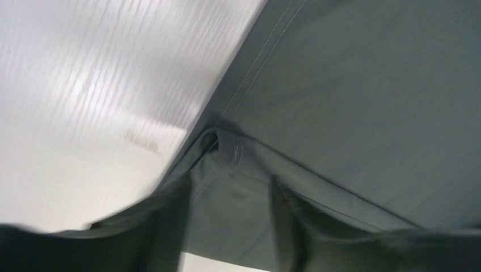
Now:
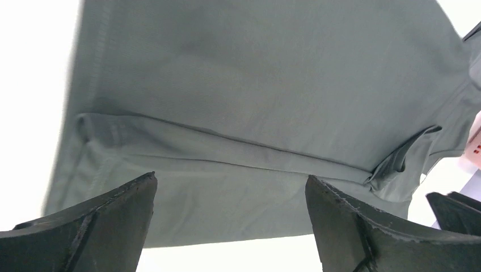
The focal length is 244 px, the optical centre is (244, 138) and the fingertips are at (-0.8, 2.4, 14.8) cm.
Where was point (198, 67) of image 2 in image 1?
[320, 106]
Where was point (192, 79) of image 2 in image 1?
[310, 116]
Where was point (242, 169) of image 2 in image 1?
[324, 210]
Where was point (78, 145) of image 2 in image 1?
[196, 154]
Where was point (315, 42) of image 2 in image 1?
[438, 103]
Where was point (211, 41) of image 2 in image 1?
[340, 85]
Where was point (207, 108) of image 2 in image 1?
[312, 145]
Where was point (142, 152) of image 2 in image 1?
[245, 173]
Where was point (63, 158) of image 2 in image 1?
[181, 162]
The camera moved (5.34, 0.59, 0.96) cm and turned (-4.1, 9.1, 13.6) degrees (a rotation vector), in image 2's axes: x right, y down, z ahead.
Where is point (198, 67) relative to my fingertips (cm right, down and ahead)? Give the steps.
Match in image 1: (320, 106)
Lens distortion: small
Without the rotation = (320, 106) rotated by (4.1, -9.1, -13.6) degrees = (269, 77)
Parallax in x = 269 - 198 = 71 px
Pixels from centre = 269 - 244 = 25 px
Depth = (focal length × move right - pixels from centre × move ahead) / parallax = (244 × 5.34 - 25 × 0.96) / 71 = (1302.96 - 24) / 71 = 1278.96 / 71 = 18.0 cm
Right of the camera = (x - centre x) × depth / focal length = (198 - 244) × 18.0 / 244 = -3.4 cm
Down from the camera = (y - centre y) × depth / focal length = (67 - 138) × 18.0 / 244 = -5.2 cm
From the fingertips = (right, down, depth) - fingertips = (-3.4, -5.2, 18.0) - (-0.8, 2.4, 14.8) = (-2.6, -7.6, 3.2) cm
Between the fingers? no
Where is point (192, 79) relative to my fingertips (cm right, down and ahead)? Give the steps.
Match in image 1: (310, 116)
Lens distortion: small
Without the rotation = (310, 116) rotated by (4.1, -9.1, -13.6) degrees = (262, 89)
Parallax in x = 262 - 192 = 70 px
Pixels from centre = 262 - 244 = 18 px
Depth = (focal length × move right - pixels from centre × move ahead) / parallax = (244 × 5.34 - 18 × 0.96) / 70 = (1302.96 - 17.28) / 70 = 1285.68 / 70 = 18.4 cm
Right of the camera = (x - centre x) × depth / focal length = (192 - 244) × 18.4 / 244 = -3.9 cm
Down from the camera = (y - centre y) × depth / focal length = (79 - 138) × 18.4 / 244 = -4.4 cm
From the fingertips = (right, down, depth) - fingertips = (-3.9, -4.4, 18.4) - (-0.8, 2.4, 14.8) = (-3.1, -6.8, 3.6) cm
Between the fingers? no
